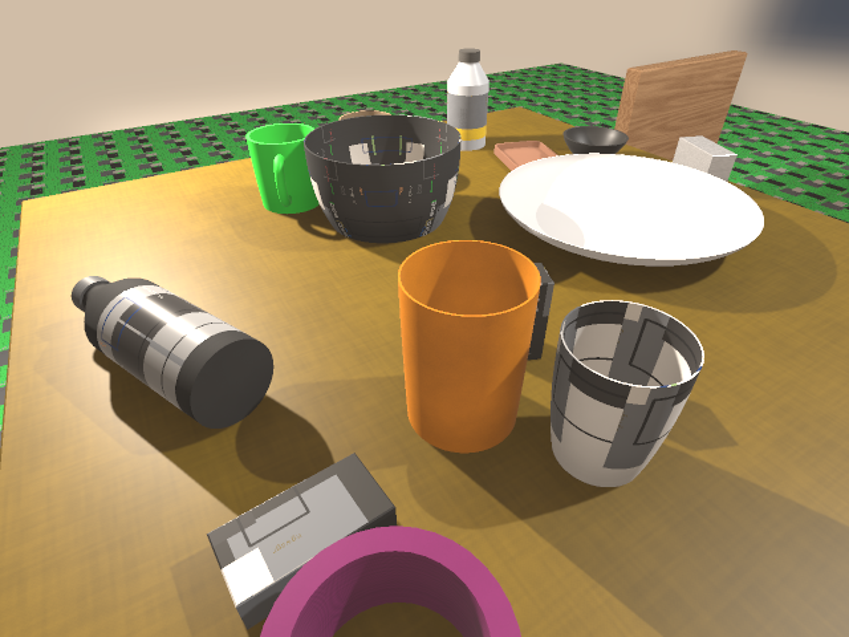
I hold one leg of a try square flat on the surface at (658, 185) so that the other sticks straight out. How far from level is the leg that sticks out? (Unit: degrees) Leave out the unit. 63
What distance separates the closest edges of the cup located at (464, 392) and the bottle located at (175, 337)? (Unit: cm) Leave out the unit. 9
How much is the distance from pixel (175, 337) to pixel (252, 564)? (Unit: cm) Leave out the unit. 15
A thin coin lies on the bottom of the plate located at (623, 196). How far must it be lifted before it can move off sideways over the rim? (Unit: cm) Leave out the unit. 3
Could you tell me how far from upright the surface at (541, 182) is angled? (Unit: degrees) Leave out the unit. 61
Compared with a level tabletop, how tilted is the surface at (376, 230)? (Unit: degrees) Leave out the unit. 71
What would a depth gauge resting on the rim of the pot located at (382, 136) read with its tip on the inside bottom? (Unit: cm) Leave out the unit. 8
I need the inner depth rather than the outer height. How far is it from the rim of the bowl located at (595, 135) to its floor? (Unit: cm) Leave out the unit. 3
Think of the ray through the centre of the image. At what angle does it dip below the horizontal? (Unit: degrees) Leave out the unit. 37
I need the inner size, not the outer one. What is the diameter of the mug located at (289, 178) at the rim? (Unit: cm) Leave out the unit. 7
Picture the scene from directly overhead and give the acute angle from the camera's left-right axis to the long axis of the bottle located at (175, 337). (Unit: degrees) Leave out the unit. 35
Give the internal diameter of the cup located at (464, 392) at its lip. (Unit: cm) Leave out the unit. 8
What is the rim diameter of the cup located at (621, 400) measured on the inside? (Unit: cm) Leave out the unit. 7
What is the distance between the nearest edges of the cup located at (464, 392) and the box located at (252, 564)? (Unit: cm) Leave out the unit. 5
